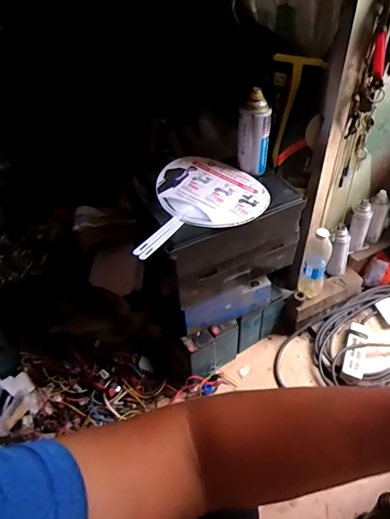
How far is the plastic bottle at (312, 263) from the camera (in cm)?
105.3
